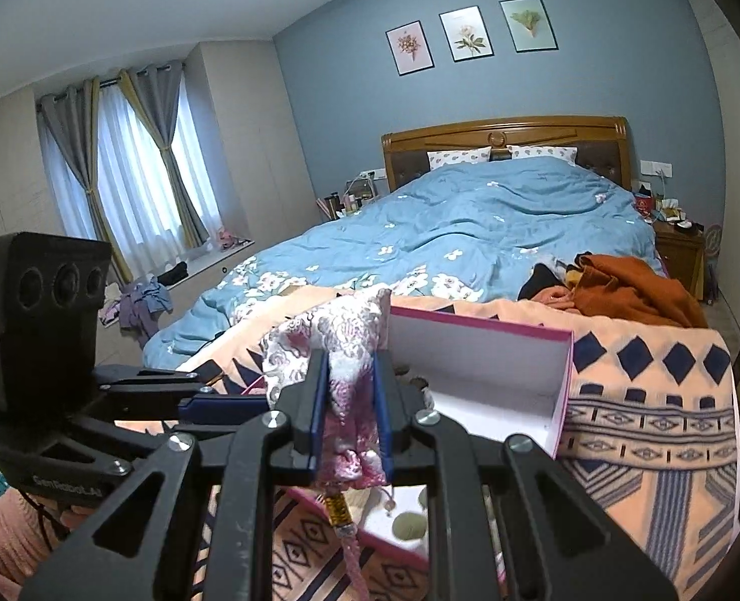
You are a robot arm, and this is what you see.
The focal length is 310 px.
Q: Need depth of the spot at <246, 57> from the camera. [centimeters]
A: The spot at <246, 57> sits about 198.2 cm away.
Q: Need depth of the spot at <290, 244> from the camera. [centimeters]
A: The spot at <290, 244> sits about 140.3 cm away.
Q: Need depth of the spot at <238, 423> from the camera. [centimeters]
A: The spot at <238, 423> sits about 13.2 cm away.
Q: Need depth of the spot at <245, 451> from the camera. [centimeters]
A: The spot at <245, 451> sits about 6.6 cm away.
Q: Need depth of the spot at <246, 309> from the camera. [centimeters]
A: The spot at <246, 309> sits about 92.2 cm away.
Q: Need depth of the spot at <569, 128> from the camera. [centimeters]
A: The spot at <569, 128> sits about 135.0 cm away.
